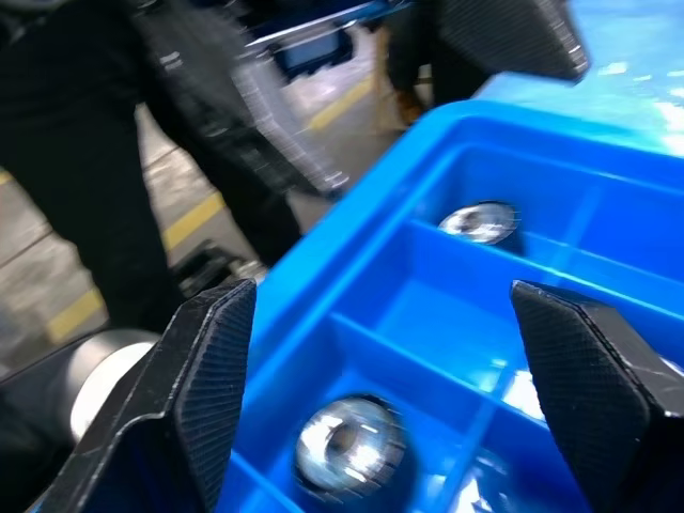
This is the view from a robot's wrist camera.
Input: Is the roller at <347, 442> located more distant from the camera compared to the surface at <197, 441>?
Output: yes
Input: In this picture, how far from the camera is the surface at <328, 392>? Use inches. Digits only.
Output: 6.1
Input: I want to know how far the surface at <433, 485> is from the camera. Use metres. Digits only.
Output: 0.133
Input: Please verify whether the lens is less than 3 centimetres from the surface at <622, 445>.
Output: no
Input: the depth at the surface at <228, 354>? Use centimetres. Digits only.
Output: 7.9
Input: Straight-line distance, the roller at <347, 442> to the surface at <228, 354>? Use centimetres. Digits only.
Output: 6.6
